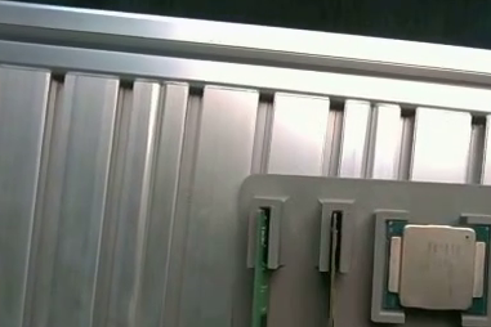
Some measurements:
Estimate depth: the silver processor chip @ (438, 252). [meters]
0.261 m
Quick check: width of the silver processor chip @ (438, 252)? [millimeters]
37 mm
